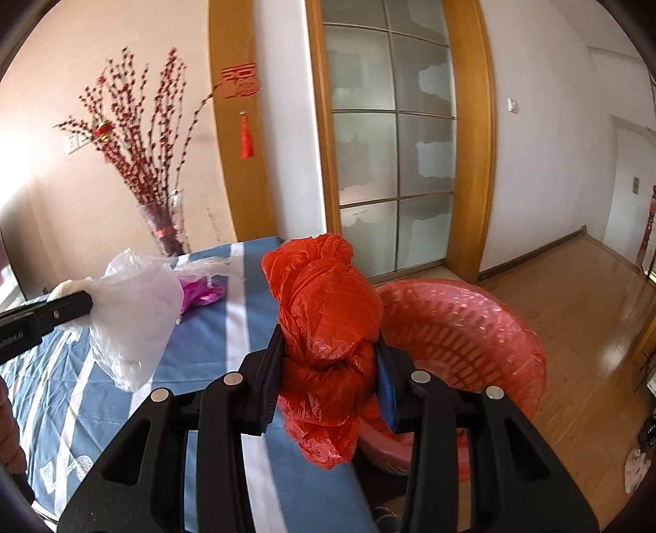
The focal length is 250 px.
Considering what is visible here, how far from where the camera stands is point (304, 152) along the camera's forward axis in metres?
0.865

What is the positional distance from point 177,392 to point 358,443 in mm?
197

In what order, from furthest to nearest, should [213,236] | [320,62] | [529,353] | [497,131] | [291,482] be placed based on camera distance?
[497,131] > [213,236] > [320,62] > [529,353] > [291,482]

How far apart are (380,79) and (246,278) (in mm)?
1247

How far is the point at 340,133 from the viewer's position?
1138 millimetres

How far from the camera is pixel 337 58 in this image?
0.929 meters

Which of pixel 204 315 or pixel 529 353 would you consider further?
pixel 204 315

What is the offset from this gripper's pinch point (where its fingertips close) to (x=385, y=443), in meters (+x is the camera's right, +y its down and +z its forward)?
(0.049, 0.117, 0.048)

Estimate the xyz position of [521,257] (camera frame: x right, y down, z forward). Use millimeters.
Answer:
(1605, -77, 1649)

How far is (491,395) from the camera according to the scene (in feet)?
0.197

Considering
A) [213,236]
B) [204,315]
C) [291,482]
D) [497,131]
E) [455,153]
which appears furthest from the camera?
[455,153]

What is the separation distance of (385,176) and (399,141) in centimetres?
22.4

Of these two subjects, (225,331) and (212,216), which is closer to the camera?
(225,331)

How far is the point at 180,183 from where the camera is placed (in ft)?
2.539

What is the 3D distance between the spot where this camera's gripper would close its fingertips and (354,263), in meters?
1.417

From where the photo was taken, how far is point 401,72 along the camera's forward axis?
3.401 feet

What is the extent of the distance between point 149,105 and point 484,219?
1.736 metres

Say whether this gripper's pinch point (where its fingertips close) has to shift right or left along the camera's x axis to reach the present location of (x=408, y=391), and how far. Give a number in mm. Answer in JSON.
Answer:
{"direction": "right", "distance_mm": 25}

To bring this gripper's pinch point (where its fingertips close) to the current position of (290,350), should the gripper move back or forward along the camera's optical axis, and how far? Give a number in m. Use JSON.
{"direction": "back", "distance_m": 0.027}

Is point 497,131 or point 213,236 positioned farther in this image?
point 497,131

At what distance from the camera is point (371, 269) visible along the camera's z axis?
159.9 centimetres

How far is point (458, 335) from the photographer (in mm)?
374

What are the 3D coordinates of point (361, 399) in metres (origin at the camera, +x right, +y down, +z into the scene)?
(0.013, 0.053, 0.091)

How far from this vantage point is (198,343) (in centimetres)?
28.5

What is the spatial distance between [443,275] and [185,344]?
5.579 ft

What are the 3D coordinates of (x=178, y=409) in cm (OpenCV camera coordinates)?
(-4.9, 4.7, 6.3)

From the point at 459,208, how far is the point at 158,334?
170.7cm
